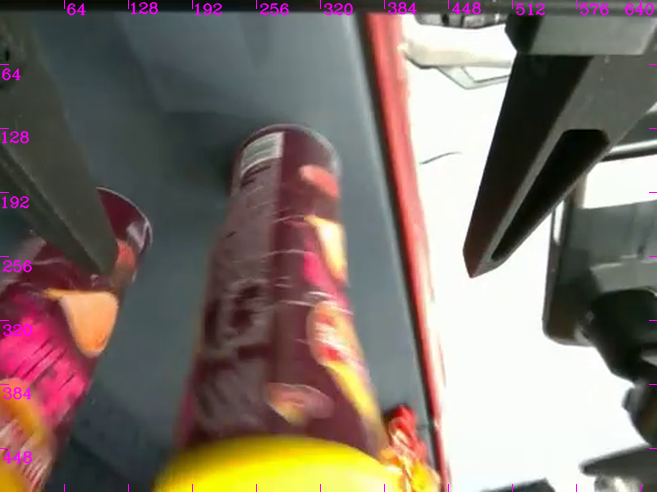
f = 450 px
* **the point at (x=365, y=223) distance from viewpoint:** 32 cm
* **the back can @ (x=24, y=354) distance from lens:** 19 cm
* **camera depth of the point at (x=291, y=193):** 21 cm
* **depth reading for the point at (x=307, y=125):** 28 cm
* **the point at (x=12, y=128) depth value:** 8 cm
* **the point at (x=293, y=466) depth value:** 11 cm
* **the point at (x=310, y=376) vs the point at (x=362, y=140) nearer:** the point at (x=310, y=376)
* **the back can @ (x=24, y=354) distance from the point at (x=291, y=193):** 14 cm
